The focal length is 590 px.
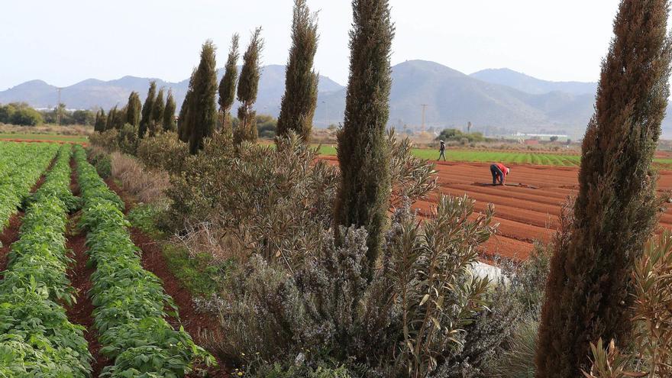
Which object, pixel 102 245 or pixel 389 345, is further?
pixel 102 245

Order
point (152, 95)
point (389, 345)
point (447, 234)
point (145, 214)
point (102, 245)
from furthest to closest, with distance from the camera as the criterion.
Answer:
point (152, 95)
point (145, 214)
point (102, 245)
point (389, 345)
point (447, 234)

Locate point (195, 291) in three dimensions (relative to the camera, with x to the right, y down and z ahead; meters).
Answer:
(-1.78, 1.30, 7.53)

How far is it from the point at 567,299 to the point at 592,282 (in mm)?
196

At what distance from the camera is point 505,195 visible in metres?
21.1

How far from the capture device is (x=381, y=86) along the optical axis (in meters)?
7.15

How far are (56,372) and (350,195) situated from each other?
3.53 meters

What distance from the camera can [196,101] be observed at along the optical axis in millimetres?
18703

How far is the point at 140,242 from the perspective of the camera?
36.5ft

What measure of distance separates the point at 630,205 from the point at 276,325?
2804mm

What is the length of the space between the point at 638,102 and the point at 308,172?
5.11 meters

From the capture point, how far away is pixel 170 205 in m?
11.4

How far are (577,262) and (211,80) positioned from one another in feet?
53.4

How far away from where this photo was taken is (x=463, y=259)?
159 inches

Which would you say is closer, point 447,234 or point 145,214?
point 447,234

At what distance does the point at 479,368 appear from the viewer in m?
4.54

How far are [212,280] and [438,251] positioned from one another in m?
4.38

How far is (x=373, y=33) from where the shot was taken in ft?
23.8

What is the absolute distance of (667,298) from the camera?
2.78m

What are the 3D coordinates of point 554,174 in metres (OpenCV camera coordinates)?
(12.58, -0.84, 34.25)

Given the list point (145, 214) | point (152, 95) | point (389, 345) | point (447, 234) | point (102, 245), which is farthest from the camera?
point (152, 95)

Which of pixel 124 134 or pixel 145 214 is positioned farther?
pixel 124 134

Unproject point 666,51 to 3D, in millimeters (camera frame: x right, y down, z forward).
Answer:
(2310, -961, 4152)
